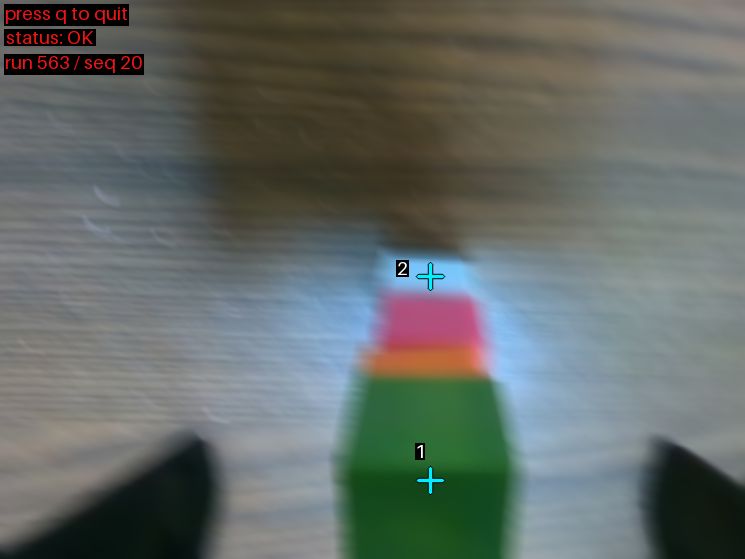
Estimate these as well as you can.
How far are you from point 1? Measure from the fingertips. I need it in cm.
about 1.6 centimetres
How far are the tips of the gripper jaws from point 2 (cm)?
about 7.3 centimetres
